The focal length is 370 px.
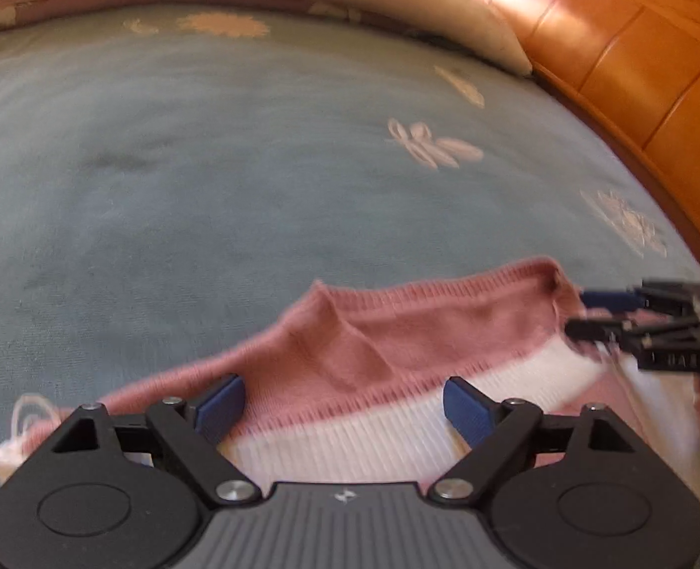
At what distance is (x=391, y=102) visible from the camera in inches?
14.98

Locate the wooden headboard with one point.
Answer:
[648,72]

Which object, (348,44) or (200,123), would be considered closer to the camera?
(200,123)

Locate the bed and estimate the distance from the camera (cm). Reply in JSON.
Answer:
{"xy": [200, 197], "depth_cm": 20.4}

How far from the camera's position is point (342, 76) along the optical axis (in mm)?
392

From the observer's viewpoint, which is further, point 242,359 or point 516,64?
point 516,64

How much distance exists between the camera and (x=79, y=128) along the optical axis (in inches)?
8.22

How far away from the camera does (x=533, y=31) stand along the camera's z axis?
0.85 m

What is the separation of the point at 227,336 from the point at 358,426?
0.226ft

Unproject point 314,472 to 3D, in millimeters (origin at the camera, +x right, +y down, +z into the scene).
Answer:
(-12, 65, 117)

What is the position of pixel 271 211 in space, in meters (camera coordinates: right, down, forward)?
(-0.047, -0.044, 0.216)

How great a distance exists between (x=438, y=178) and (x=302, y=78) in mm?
191

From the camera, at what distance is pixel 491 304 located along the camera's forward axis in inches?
8.70

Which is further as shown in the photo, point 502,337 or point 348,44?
point 348,44

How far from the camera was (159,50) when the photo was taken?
32.6 cm

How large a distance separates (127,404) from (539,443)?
0.14 m

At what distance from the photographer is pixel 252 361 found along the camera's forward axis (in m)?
0.15

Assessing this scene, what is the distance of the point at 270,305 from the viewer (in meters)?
0.17

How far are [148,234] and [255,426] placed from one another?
0.387 ft

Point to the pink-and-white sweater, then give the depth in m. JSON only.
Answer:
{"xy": [399, 346], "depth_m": 0.180}
